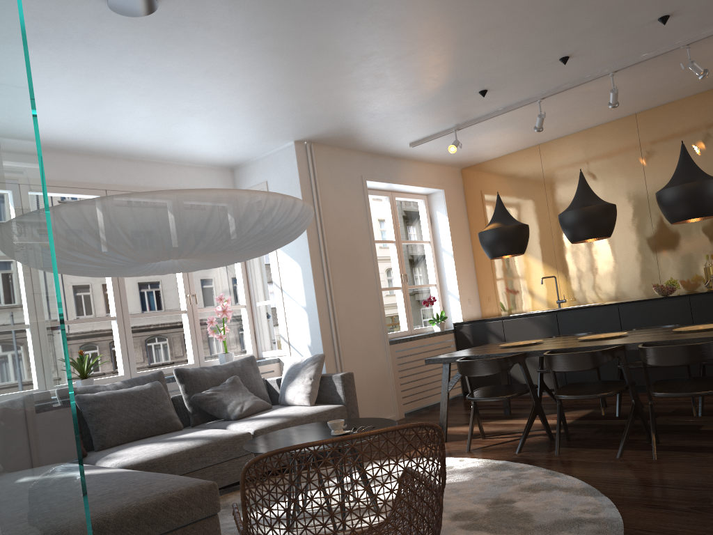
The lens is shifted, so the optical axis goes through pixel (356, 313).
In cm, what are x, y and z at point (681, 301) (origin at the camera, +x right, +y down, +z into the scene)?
(294, -11, 558)

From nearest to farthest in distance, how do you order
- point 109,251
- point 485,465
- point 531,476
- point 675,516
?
point 109,251 < point 675,516 < point 531,476 < point 485,465

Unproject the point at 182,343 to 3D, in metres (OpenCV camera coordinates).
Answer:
(-14.81, 2.55, 52.49)

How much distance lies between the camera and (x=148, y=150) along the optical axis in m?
5.37

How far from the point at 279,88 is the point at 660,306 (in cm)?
392

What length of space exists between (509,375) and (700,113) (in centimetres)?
320

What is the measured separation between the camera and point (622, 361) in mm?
3896

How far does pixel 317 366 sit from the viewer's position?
507cm

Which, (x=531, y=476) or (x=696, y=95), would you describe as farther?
(x=696, y=95)

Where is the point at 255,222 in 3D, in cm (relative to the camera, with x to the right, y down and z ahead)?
(-43, -39, 263)

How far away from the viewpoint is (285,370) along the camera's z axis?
207 inches

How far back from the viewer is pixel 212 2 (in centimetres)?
318

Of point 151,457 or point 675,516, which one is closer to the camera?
point 675,516

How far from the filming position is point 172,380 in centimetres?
520

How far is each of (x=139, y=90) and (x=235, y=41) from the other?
35.1 inches

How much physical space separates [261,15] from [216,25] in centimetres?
26

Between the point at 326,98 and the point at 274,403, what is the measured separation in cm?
266

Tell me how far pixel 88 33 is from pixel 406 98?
2.50m

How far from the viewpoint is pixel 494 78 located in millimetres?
4818

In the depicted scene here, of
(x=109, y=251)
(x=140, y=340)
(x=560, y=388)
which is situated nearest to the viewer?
(x=109, y=251)

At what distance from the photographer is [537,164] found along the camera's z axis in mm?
7108

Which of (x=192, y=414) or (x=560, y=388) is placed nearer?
(x=560, y=388)

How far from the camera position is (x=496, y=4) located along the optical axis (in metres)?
3.63
